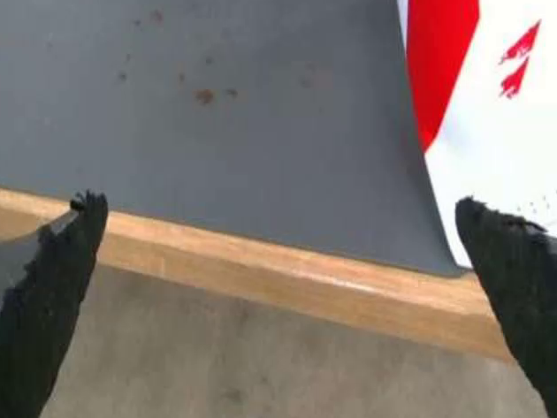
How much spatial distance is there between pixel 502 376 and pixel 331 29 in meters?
0.92

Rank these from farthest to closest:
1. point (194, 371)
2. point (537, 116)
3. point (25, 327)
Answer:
point (194, 371), point (537, 116), point (25, 327)

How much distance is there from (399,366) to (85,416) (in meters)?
0.72

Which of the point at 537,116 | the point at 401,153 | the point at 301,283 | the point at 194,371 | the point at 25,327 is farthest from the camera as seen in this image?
the point at 194,371

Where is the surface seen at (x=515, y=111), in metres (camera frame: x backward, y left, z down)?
(-0.202, -0.107, -0.033)

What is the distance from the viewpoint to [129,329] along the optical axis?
1.03 meters

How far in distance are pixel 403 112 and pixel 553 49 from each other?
14.1 cm

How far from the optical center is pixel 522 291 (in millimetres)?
108

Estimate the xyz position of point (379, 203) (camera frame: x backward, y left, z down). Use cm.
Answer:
(-27.1, -6.2, -0.3)

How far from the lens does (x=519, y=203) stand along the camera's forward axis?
22.2 centimetres

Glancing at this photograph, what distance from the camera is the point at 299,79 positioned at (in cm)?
34.4

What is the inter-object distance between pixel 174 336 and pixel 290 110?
0.81 meters

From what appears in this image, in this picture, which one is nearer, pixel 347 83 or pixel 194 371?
pixel 347 83

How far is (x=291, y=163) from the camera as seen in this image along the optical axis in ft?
0.95

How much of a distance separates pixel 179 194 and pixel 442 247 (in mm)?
158

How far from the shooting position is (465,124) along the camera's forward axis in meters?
0.21

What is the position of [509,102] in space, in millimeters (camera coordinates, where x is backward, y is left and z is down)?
(-200, -104, -36)

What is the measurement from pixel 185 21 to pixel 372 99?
17.8 centimetres

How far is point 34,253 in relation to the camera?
0.09 meters

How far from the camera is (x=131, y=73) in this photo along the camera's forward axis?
337 mm

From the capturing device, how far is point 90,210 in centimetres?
11.9

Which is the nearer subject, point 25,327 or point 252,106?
point 25,327
